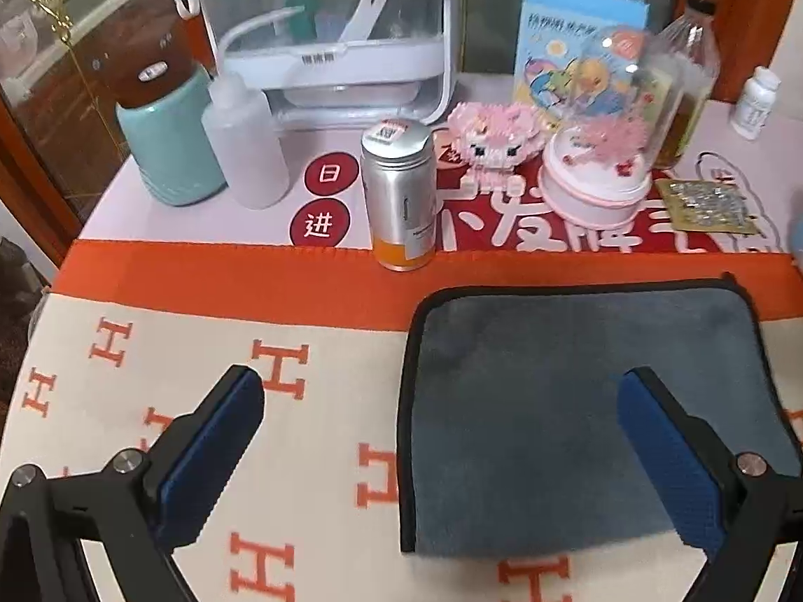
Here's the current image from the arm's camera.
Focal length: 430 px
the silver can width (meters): 0.049
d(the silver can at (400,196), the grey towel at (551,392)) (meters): 0.167
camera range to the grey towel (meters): 0.273
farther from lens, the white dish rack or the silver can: white dish rack
